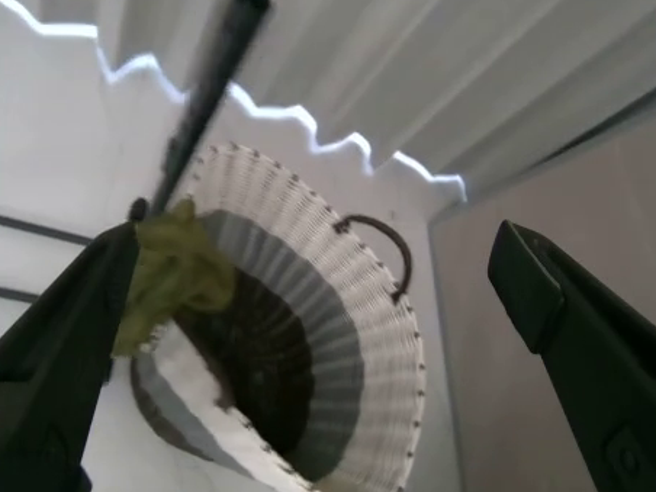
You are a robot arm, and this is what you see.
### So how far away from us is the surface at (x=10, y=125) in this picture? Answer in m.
0.948 meters

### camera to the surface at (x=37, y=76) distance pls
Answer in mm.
1020 millimeters

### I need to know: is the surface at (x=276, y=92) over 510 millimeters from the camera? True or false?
true

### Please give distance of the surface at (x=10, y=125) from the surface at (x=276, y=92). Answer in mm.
649 millimeters

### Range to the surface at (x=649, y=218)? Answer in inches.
39.9 inches

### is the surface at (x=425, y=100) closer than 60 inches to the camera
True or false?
true

